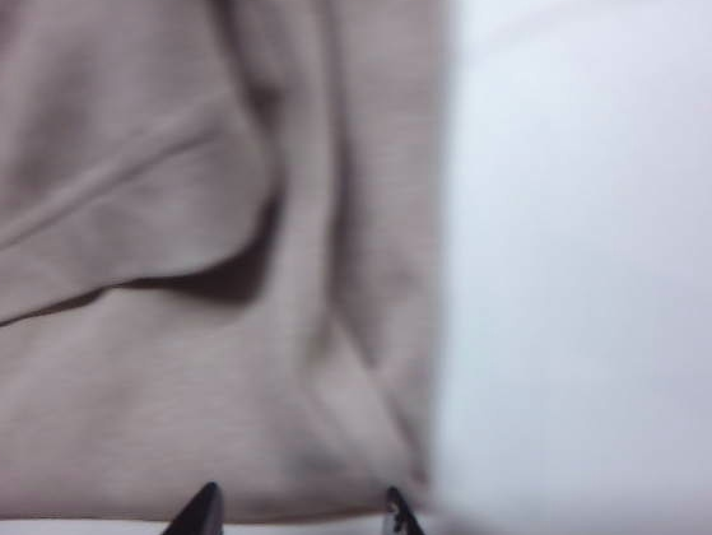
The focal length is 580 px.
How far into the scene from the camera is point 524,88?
10.6cm

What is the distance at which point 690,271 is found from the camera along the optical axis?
0.09 m

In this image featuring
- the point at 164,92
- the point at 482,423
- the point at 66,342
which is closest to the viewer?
the point at 164,92

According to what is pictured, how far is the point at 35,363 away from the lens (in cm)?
16.9

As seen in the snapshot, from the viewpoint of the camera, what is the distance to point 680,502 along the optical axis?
3.76 inches

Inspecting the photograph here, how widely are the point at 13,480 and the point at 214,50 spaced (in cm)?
15.2

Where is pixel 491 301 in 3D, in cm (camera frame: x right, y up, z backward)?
(2.5, -0.6, -10.9)

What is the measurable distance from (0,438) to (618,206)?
17.9 cm

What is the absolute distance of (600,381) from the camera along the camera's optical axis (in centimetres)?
10.1

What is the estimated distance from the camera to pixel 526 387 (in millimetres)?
106

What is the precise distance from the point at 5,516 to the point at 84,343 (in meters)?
0.07

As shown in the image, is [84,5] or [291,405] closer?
[84,5]

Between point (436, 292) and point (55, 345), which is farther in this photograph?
point (55, 345)

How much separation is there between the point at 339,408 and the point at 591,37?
0.08 metres

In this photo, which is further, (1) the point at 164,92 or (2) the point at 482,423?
(2) the point at 482,423

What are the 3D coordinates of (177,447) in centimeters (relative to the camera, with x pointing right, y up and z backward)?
(-4.4, -4.4, -14.3)

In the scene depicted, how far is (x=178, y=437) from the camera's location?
5.62 inches

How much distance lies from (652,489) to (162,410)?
0.359 ft

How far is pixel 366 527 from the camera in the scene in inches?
4.80

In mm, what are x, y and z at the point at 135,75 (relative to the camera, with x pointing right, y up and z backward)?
(-33, 29, -87)

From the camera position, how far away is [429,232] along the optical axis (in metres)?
0.11

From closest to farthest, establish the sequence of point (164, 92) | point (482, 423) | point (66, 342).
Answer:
point (164, 92)
point (482, 423)
point (66, 342)

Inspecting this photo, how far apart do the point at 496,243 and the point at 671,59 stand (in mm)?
41
